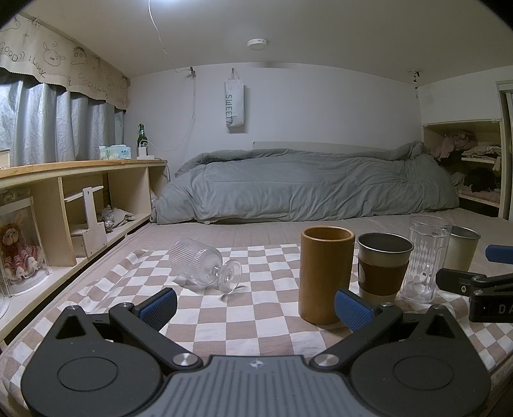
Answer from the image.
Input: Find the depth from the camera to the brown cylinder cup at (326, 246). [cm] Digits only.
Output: 27.7
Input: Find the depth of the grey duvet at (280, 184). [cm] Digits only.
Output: 120.3
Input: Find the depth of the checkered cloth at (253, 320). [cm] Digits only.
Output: 32.3
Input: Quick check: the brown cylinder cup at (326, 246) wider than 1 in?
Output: Yes.
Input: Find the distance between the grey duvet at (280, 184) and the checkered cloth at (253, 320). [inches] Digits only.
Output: 38.0
